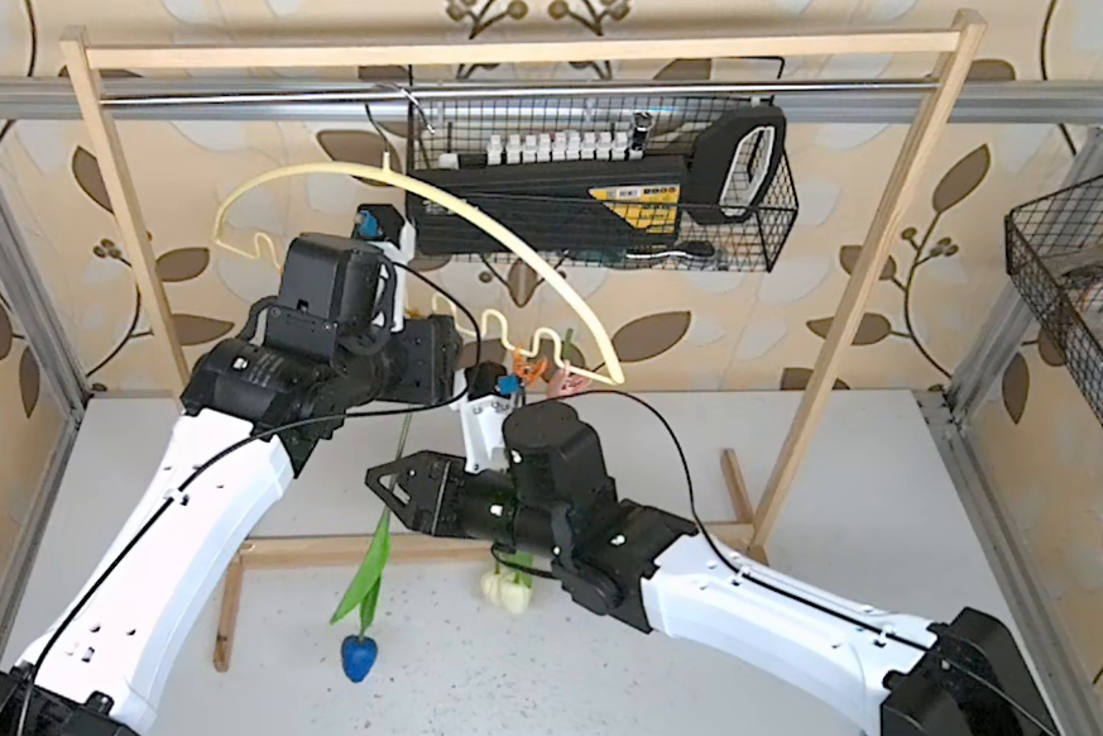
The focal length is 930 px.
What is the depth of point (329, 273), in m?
0.577
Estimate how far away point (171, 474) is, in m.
0.523
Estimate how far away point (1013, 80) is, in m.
0.934
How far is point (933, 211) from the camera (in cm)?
104.8
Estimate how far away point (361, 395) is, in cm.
64.8
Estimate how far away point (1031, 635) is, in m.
1.020
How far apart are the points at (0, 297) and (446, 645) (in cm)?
66.9
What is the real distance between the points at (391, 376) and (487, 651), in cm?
40.9
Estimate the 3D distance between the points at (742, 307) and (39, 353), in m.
0.889
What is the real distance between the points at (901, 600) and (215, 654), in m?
0.748
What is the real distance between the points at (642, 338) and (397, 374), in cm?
58.2
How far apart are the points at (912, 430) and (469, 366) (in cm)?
72.2
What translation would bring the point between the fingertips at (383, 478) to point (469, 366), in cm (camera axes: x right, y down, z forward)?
7.6, -9.4, -4.7
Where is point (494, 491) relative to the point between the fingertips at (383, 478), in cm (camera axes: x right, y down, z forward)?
9.6, 1.1, -9.2
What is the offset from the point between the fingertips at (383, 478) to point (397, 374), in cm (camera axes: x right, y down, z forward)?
2.2, -7.6, -13.3
